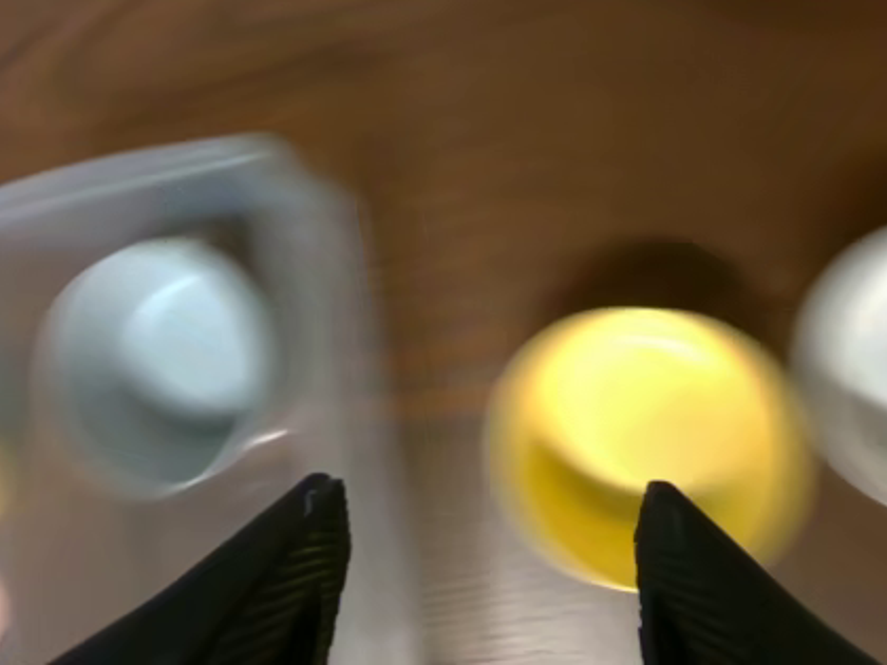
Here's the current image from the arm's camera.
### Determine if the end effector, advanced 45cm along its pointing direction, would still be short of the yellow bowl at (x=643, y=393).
No

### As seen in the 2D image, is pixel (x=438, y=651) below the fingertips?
Yes

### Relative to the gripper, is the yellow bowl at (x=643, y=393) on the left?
No

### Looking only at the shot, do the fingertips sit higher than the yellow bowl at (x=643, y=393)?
No

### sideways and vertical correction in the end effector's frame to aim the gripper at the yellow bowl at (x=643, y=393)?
7.4cm to the right, then 11.3cm down

